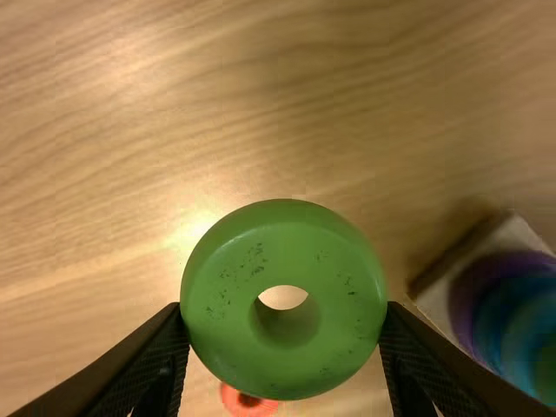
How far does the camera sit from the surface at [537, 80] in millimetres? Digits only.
203
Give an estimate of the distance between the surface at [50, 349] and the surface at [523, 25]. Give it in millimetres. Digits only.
371
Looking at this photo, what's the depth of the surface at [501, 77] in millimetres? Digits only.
202
